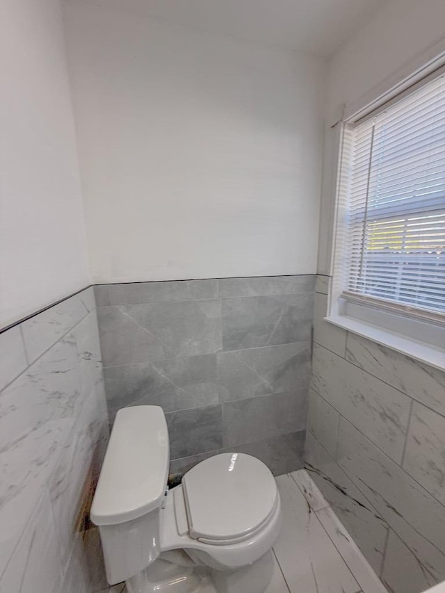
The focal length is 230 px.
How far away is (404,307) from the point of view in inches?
38.8

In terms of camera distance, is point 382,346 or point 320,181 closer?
point 382,346

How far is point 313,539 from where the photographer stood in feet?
4.02

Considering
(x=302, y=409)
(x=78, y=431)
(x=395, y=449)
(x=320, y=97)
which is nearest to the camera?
(x=78, y=431)

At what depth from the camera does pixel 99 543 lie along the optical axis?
962 millimetres

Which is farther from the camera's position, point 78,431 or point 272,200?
point 272,200

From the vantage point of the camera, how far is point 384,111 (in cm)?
101

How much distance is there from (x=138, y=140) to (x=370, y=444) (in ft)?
5.66

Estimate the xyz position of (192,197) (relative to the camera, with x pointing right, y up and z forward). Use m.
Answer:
(-0.15, 0.48, 1.13)

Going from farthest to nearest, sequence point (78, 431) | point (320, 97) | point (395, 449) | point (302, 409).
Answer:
point (302, 409) > point (320, 97) > point (395, 449) > point (78, 431)

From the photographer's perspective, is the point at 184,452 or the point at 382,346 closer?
the point at 382,346

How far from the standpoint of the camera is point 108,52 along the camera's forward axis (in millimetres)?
957

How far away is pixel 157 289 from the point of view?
1150mm

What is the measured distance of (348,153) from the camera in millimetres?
1194

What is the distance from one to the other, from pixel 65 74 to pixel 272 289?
4.21ft

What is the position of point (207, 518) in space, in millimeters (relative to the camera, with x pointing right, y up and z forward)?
(-58, -865, 907)

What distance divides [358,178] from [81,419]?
1.62 metres

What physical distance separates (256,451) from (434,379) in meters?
1.10

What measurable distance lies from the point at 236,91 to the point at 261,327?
1.19 meters

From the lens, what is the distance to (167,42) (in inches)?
39.7

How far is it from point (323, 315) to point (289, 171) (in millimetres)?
821

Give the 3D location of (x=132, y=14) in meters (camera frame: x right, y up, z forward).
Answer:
(-0.37, 1.15, 0.95)

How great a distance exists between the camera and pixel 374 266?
44.7 inches
